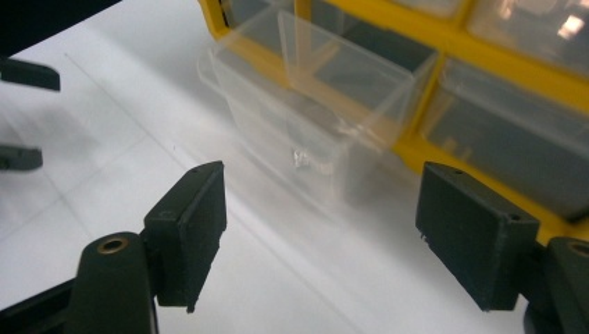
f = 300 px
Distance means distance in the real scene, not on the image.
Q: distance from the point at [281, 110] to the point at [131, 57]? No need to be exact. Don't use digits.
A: twenty-nine centimetres
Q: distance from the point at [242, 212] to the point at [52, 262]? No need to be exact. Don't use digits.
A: fifteen centimetres
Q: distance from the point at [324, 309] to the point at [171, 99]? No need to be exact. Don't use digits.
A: twenty-six centimetres
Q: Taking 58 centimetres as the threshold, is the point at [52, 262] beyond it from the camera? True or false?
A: false
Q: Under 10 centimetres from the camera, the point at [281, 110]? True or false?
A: false
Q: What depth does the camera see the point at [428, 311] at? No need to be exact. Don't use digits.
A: twenty centimetres
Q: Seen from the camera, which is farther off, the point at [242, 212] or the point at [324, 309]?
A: the point at [242, 212]
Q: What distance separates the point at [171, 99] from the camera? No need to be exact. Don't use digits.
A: thirty-two centimetres
